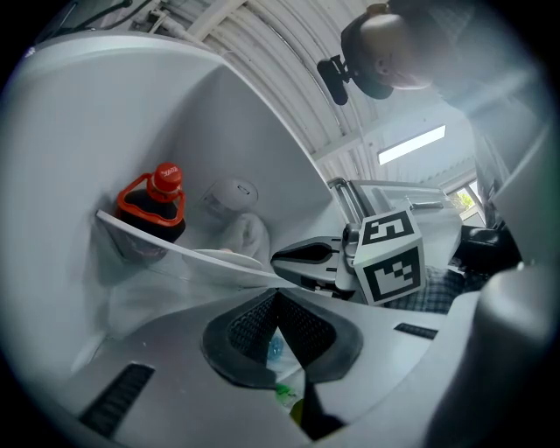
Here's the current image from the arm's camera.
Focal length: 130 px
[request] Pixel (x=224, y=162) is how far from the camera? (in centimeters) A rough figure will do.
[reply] 27 cm
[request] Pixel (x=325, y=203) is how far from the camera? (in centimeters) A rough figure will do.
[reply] 39 cm
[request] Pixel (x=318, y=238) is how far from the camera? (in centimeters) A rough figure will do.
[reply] 22 cm
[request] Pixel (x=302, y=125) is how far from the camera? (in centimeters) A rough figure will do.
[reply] 134 cm
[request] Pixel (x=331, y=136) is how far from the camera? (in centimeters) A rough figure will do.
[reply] 144 cm
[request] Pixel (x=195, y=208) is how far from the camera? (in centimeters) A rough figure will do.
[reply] 37 cm
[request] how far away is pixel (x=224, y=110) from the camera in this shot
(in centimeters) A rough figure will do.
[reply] 18 cm
